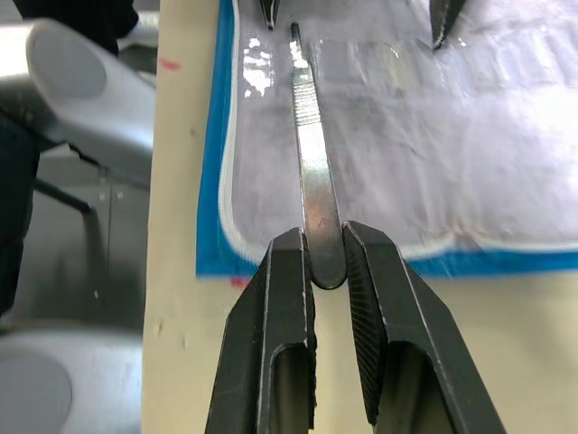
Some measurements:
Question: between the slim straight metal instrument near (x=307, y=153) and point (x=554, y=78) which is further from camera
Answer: point (x=554, y=78)

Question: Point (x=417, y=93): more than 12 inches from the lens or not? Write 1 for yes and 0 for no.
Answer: 0

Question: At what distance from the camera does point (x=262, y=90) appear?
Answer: 5.6 inches

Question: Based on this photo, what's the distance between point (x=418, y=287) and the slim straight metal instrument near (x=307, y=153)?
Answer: 2.6 inches

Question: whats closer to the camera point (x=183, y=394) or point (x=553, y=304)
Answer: point (x=183, y=394)

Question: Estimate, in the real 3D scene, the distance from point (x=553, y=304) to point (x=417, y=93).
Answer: 3.9 inches

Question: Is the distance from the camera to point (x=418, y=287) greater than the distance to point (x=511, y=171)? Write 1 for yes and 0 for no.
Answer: 0

